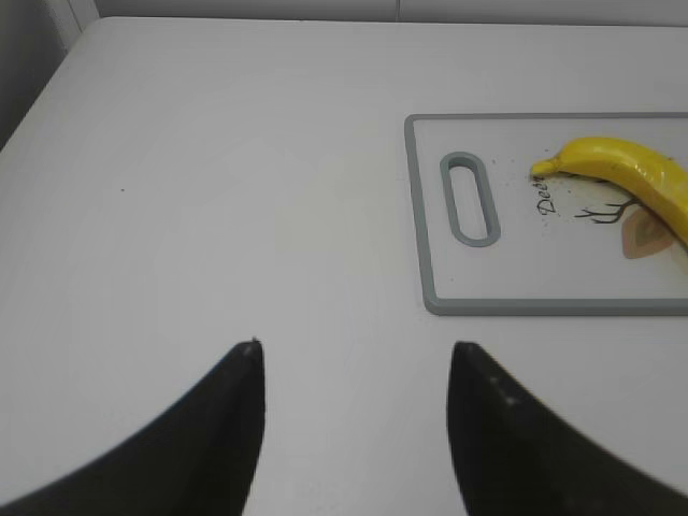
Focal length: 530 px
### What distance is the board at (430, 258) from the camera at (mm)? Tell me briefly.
The camera is 413 millimeters from the board at (430, 258).

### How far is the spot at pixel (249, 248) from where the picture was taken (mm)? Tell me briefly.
Estimated at 427 millimeters.

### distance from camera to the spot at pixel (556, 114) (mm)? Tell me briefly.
524 millimeters or so.

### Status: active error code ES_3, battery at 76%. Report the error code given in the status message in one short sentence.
The error code is ES_3.

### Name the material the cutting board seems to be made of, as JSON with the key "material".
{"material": "plastic"}

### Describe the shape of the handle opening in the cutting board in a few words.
A long rounded slot

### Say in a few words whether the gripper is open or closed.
It is open

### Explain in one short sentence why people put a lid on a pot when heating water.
A lid traps heat, so the water boils sooner.

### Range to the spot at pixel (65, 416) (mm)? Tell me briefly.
About 343 millimeters.

